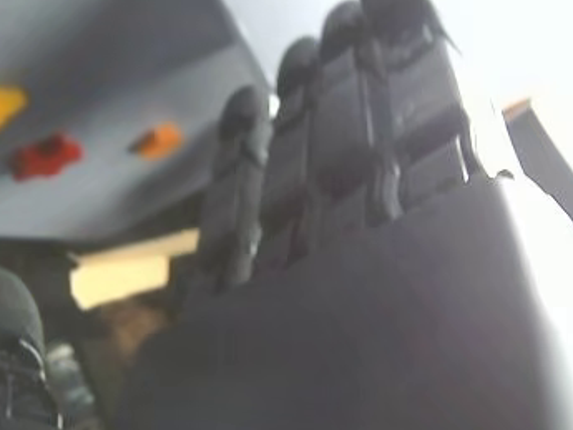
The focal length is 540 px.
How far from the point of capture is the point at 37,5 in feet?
0.938

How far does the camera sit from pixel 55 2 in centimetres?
29.2

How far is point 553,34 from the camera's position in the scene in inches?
10.29

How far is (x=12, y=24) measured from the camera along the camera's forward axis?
0.952ft

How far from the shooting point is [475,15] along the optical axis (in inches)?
10.38

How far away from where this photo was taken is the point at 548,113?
57.0cm

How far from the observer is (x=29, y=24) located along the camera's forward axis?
11.70 inches

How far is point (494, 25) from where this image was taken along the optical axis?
0.263 m

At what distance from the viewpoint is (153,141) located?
562mm
